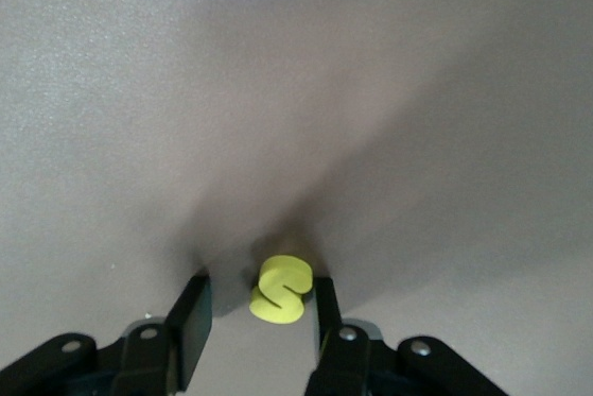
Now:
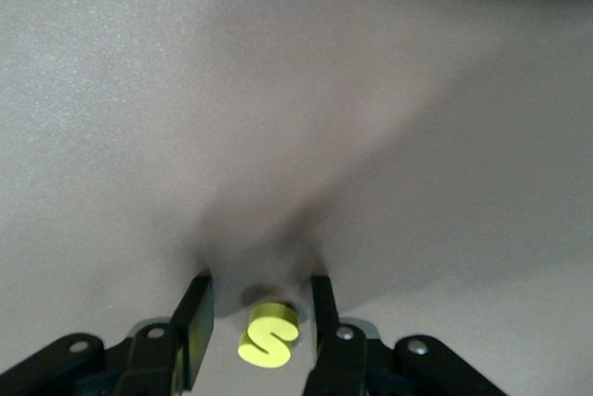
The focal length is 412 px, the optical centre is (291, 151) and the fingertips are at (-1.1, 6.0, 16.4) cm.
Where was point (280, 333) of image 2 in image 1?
[293, 286]
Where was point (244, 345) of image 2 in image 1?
[255, 300]
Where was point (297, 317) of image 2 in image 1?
[309, 273]
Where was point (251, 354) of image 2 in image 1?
[263, 309]
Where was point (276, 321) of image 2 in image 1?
[288, 271]
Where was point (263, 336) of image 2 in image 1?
[275, 288]
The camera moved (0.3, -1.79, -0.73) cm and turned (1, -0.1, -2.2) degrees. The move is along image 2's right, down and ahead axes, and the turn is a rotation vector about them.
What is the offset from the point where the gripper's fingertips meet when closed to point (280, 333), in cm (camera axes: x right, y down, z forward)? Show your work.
Same point in image 1: (293, 286)
Lens distortion: small
Corrected for the turn = (293, 286) rotated by (-1, 0.1, 2.2) degrees = (288, 294)
Parallax in y = 294 - 333 = -39 px
Pixels from centre = 294 - 151 = 143 px
Depth = (focal length * move down - pixels from centre * move ahead) / parallax = (412 * (-1.79) - 143 * (-0.73)) / (-39) = (-737.48 - (-104.39)) / (-39) = -633.09 / (-39) = 16.2 cm
Right of the camera = (x - centre x) * depth / focal length = (280 - 291) * 16.2 / 412 = -0.4 cm
Down from the camera = (y - centre y) * depth / focal length = (333 - 151) * 16.2 / 412 = 7.2 cm
From the fingertips = (right, down, depth) - fingertips = (-0.4, 7.2, 16.2) - (-1.1, 6.0, 16.4) = (0.7, 1.2, -0.2) cm
Between the fingers? maybe
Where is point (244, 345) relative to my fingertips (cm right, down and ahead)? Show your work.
Same point in image 1: (255, 300)
Lens distortion: small
Corrected for the turn = (255, 300) rotated by (-1, 0.1, 2.2) degrees = (250, 307)
Parallax in y = 307 - 345 = -38 px
Pixels from centre = 307 - 151 = 156 px
Depth = (focal length * move down - pixels from centre * move ahead) / parallax = (412 * (-1.79) - 156 * (-0.73)) / (-38) = (-737.48 - (-113.88)) / (-38) = -623.6 / (-38) = 16.4 cm
Right of the camera = (x - centre x) * depth / focal length = (244 - 291) * 16.4 / 412 = -1.9 cm
Down from the camera = (y - centre y) * depth / focal length = (345 - 151) * 16.4 / 412 = 7.7 cm
From the fingertips = (right, down, depth) - fingertips = (-1.9, 7.7, 16.4) - (-1.1, 6.0, 16.4) = (-0.8, 1.7, 0.0) cm
Between the fingers? maybe
